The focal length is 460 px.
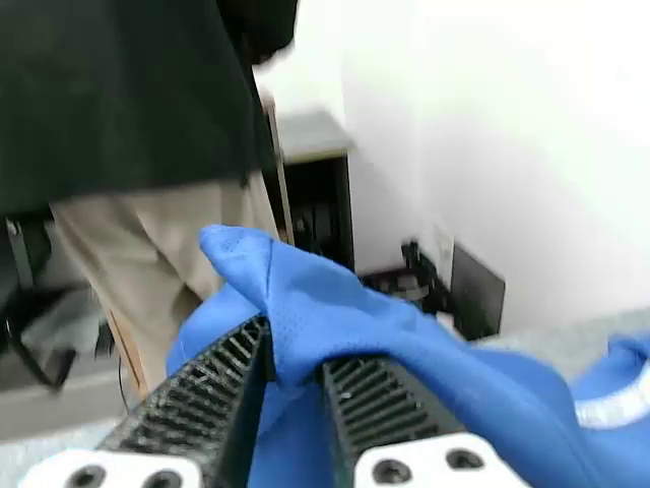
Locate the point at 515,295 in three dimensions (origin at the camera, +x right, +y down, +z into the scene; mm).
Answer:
(509, 144, 1167)

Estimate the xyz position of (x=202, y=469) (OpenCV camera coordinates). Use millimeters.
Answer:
(-18, 38, 75)

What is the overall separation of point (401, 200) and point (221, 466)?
1.63 meters

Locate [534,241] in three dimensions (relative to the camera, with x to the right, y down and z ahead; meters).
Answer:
(0.499, 0.008, 1.046)

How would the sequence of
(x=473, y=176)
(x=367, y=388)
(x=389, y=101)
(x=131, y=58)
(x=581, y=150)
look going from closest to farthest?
1. (x=367, y=388)
2. (x=131, y=58)
3. (x=581, y=150)
4. (x=473, y=176)
5. (x=389, y=101)

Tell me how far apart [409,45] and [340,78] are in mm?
327

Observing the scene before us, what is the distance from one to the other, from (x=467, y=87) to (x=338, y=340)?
115.8cm

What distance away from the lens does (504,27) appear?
0.96 m

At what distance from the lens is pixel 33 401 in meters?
1.64

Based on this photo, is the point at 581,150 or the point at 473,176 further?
the point at 473,176

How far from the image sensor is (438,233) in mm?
1522

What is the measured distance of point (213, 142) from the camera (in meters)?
0.62

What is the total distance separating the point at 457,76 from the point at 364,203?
0.61m

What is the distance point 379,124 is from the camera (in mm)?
1567

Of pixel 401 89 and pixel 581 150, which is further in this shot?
pixel 401 89

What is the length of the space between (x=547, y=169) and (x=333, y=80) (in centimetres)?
88.3

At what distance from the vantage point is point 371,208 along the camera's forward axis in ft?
5.56

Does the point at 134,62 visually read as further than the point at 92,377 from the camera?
No

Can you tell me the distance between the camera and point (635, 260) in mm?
794

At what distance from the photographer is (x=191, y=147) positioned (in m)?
0.61

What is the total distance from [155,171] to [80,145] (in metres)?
0.09

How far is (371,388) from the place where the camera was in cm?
9.6

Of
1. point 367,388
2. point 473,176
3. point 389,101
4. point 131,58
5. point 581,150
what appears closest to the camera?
point 367,388
